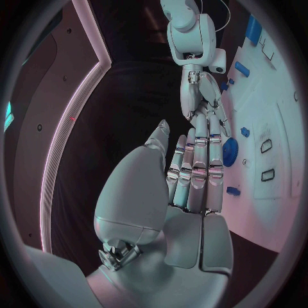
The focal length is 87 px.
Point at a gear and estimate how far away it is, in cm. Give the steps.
Position in the image: (230, 152)
Edge pixels: (230, 137), (230, 166)
Span in pixels = 166 − 137 = 29 px
Physical span ≈ 5.8 cm
Distance = focal length × physical span ÷ span in pixels = 87 × 5.8 ÷ 29 = 17.4 cm
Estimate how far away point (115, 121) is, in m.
0.722
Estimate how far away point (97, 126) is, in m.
0.740
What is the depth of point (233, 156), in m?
0.154
